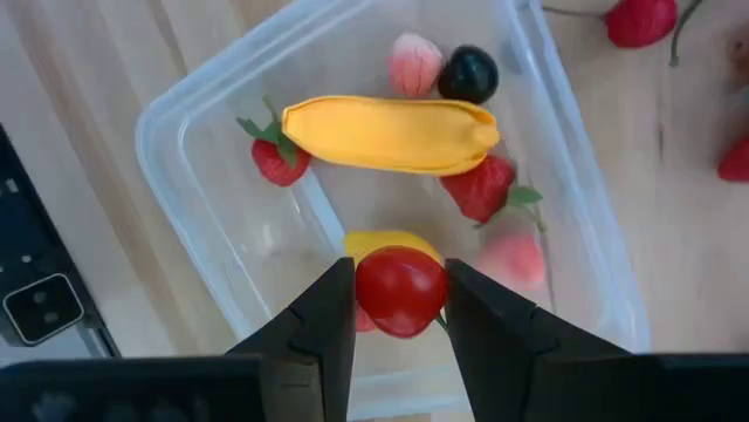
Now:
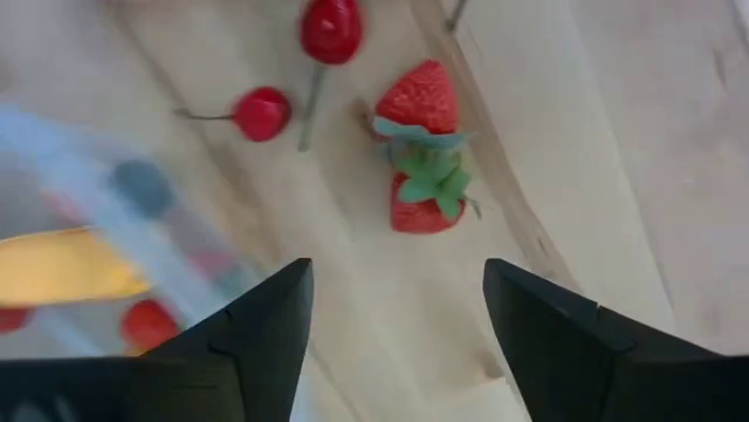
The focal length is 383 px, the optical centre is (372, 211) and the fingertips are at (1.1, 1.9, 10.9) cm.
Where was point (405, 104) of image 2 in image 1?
out of view
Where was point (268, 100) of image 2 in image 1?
[661, 0]
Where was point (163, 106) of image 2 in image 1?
out of view
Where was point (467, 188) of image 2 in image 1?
out of view
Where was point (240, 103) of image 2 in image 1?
[625, 1]
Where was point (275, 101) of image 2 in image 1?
[668, 2]
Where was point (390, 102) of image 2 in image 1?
out of view
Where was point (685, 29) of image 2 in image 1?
out of view
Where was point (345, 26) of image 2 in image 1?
out of view
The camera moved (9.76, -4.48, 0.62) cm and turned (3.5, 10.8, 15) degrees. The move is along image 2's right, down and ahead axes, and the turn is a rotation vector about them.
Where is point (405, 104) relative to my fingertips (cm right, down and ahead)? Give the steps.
In image 1: out of view, so can't triangulate
Depth ≈ 14.6 cm
Right of the camera = (x − centre x) × depth / focal length = (405 − 372) × 14.6 / 383 = 1.3 cm
Down from the camera = (y − centre y) × depth / focal length = (104 − 211) × 14.6 / 383 = -4.1 cm
Offset = (right, down, depth) − fingertips = (1.3, -4.1, 14.6) − (1.1, 1.9, 10.9) = (0.2, -6.0, 3.7) cm
Would closing now pinch that exact spot? no
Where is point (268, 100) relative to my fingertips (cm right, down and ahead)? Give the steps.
In image 1: (661, 0)
Lens distortion: small
Without the rotation = (661, 0) rotated by (-3.5, -10.8, -15) degrees = (504, -2)
Shift in x = 504 − 268 = 236 px
Pixels from centre = 504 − 372 = 132 px
Depth = (focal length × move right − pixels from centre × move ahead) / shift = (383 × 9.76 − 132 × 0.62) / 236 = (3738.08 − 81.84) / 236 = 3656.24 / 236 = 15.5 cm
Right of the camera = (x − centre x) × depth / focal length = (268 − 372) × 15.5 / 383 = -4.2 cm
Down from the camera = (y − centre y) × depth / focal length = (100 − 211) × 15.5 / 383 = -4.5 cm
Offset = (right, down, depth) − fingertips = (-4.2, -4.5, 15.5) − (1.1, 1.9, 10.9) = (-5.3, -6.4, 4.6) cm
Would closing now pinch that exact spot? no
